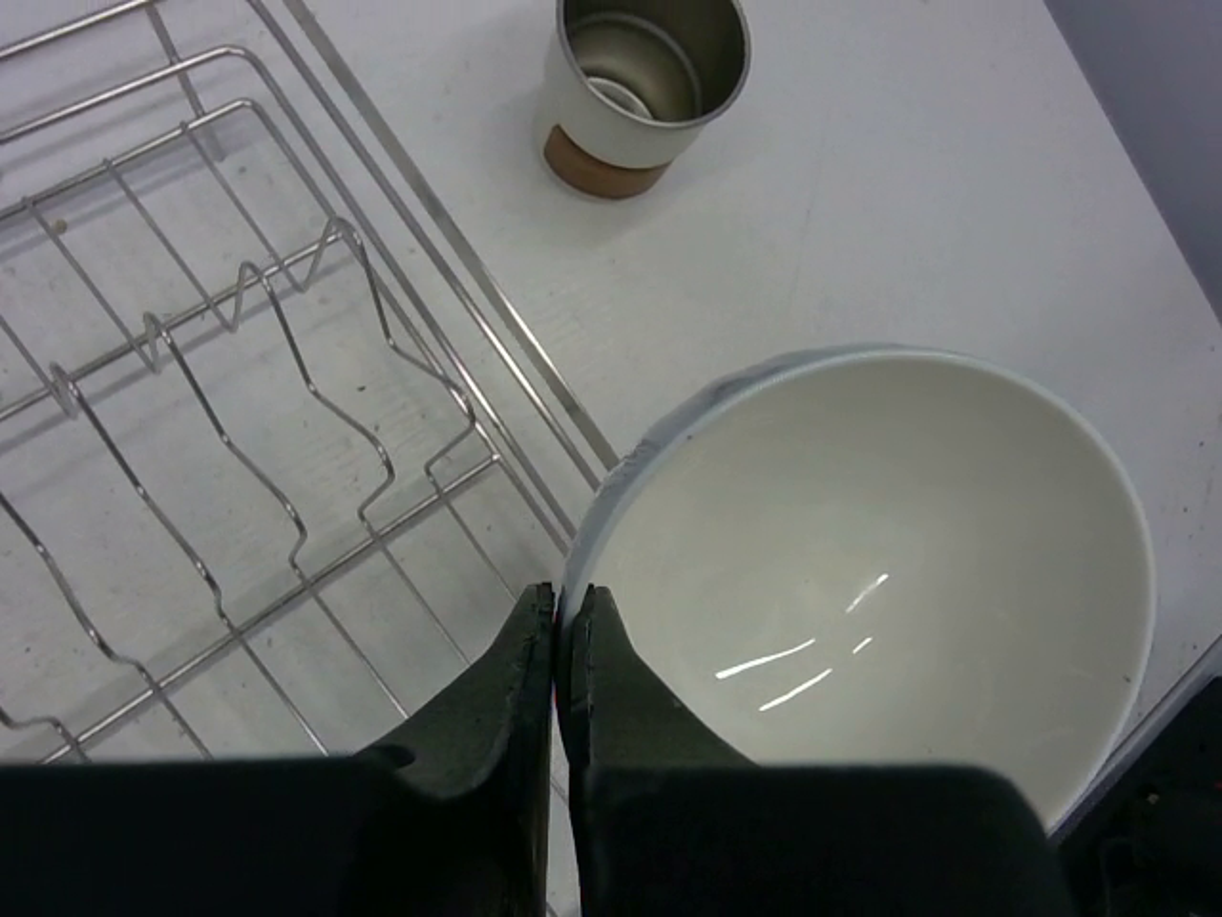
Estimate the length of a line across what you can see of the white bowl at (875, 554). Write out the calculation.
Physical size: about 11.6 cm
Edges: (596, 500), (1152, 624)
Size in pixels = sqrt((1152 - 596)^2 + (624 - 500)^2) = 570 px
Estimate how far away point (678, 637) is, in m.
0.174
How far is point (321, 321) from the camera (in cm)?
31.2
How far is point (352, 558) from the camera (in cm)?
30.8
